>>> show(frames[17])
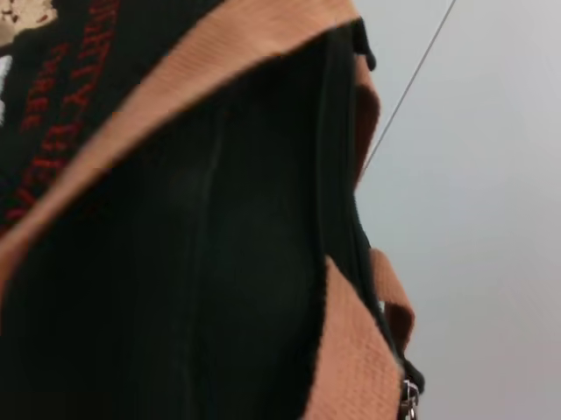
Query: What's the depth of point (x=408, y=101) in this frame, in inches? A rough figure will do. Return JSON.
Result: {"estimate_in": 24}
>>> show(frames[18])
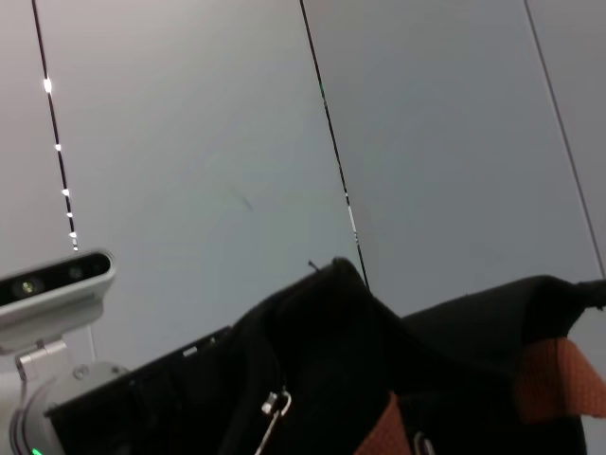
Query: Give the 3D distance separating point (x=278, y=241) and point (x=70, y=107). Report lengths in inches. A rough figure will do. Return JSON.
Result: {"estimate_in": 14}
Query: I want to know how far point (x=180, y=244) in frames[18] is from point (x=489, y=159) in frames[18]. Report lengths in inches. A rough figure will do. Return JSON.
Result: {"estimate_in": 17}
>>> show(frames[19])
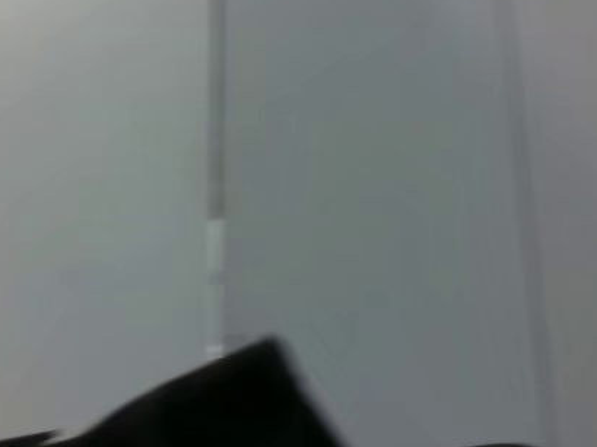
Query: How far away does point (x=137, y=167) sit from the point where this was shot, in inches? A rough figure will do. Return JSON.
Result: {"estimate_in": 38}
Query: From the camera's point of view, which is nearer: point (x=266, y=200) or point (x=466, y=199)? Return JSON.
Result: {"estimate": "point (x=466, y=199)"}
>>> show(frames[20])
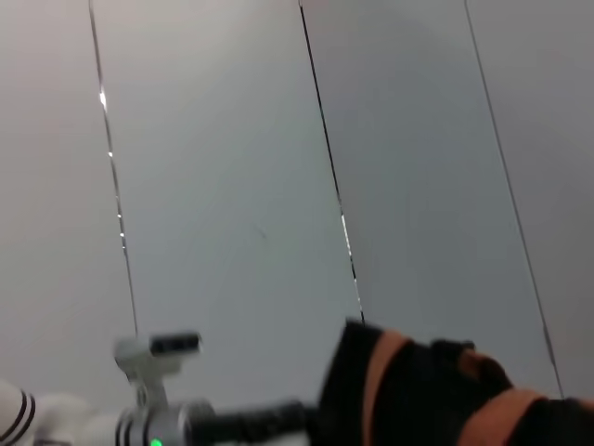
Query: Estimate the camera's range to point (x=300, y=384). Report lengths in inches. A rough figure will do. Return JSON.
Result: {"estimate_in": 39}
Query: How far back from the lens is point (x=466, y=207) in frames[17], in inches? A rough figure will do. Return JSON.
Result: {"estimate_in": 21}
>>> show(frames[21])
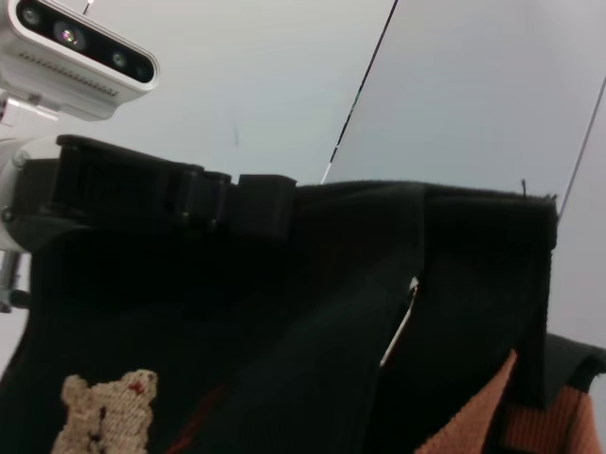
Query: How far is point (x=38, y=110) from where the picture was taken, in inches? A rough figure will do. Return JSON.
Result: {"estimate_in": 12}
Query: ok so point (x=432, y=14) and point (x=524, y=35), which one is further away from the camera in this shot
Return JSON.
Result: {"estimate": "point (x=432, y=14)"}
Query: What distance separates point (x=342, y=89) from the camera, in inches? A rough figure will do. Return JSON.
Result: {"estimate_in": 37}
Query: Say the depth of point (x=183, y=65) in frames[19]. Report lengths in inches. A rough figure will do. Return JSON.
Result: {"estimate_in": 41}
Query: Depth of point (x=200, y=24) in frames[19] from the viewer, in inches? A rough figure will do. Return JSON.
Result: {"estimate_in": 42}
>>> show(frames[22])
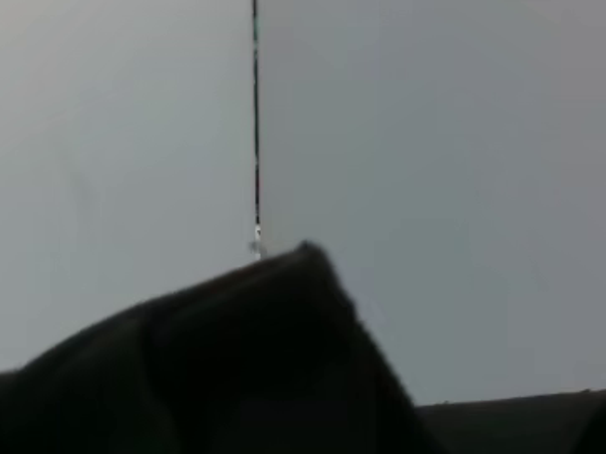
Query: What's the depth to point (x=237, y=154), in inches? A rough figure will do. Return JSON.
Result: {"estimate_in": 37}
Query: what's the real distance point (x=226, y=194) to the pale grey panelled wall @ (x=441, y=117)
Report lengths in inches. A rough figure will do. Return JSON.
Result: {"estimate_in": 10}
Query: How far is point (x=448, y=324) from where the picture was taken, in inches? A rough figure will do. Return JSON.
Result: {"estimate_in": 28}
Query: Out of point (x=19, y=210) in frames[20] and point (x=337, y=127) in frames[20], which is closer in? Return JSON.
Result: {"estimate": "point (x=19, y=210) in frames[20]"}
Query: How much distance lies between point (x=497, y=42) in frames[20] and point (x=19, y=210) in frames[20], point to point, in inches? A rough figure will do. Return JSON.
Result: {"estimate_in": 28}
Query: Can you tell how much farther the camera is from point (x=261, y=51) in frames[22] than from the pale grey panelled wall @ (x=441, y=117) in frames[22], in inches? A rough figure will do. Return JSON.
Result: {"estimate_in": 8}
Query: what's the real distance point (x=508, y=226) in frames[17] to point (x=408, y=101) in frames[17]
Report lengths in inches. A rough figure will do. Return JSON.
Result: {"estimate_in": 7}
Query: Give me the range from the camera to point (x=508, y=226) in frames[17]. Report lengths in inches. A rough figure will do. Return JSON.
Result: {"estimate_in": 20}
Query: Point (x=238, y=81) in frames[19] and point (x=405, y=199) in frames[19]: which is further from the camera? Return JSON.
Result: {"estimate": "point (x=238, y=81) in frames[19]"}
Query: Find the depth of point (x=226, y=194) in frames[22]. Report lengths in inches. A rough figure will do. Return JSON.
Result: {"estimate_in": 37}
